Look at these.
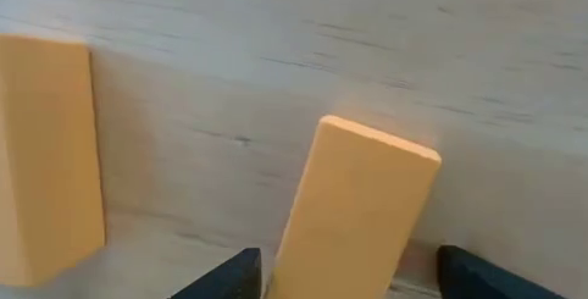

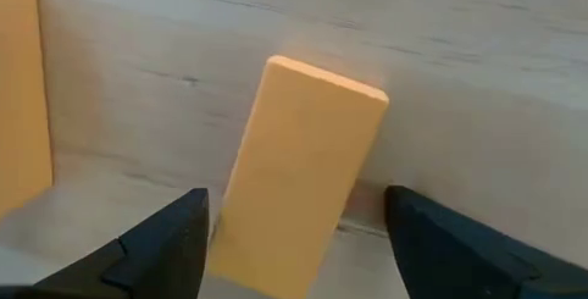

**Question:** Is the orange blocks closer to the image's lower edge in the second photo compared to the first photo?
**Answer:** no

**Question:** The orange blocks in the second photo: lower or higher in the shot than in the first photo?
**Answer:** higher

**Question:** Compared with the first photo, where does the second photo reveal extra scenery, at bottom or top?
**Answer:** bottom

